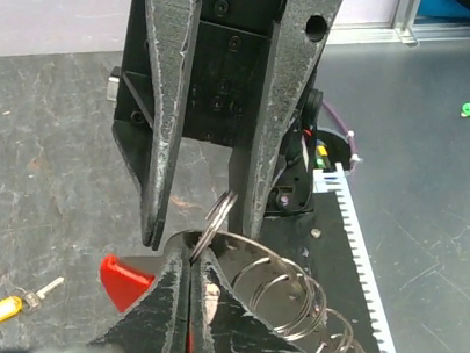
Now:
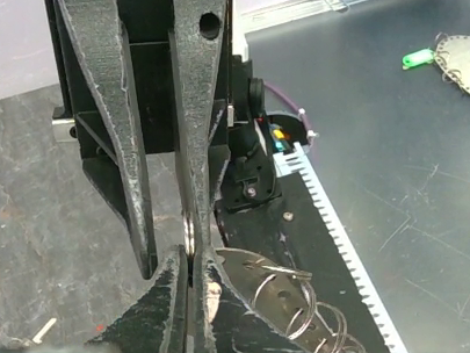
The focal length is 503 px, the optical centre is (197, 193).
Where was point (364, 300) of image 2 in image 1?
[375, 334]
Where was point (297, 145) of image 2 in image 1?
[339, 166]
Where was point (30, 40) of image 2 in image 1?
[97, 2]
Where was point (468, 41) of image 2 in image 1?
out of view
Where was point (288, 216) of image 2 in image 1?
[315, 233]
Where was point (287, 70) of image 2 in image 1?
[343, 90]
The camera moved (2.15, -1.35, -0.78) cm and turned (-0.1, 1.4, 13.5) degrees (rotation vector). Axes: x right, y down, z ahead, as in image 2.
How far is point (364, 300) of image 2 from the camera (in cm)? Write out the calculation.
Same point in image 1: (375, 334)
Lens distortion: small
With the camera's turn undone = (375, 334) rotated by (0.1, -1.4, -13.5) degrees = (389, 288)
Parallax in x = 389 - 364 = 25 px
Pixels from centre = 389 - 197 = 192 px
Depth = (focal length * move right - pixels from centre * move ahead) / parallax = (503 * 2.15 - 192 * (-0.78)) / 25 = (1081.45 - (-149.76)) / 25 = 1231.21 / 25 = 49.2 cm
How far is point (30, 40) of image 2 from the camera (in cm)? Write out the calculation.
Same point in image 1: (97, 2)
Lens distortion: small
With the camera's turn undone = (97, 2) rotated by (0.1, -1.4, -13.5) degrees = (42, 30)
Parallax in x = 42 - 30 = 12 px
Pixels from centre = 42 - 197 = -155 px
Depth = (focal length * move right - pixels from centre * move ahead) / parallax = (503 * 2.15 - (-155) * (-0.78)) / 12 = (1081.45 - 120.9) / 12 = 960.55 / 12 = 80.0 cm
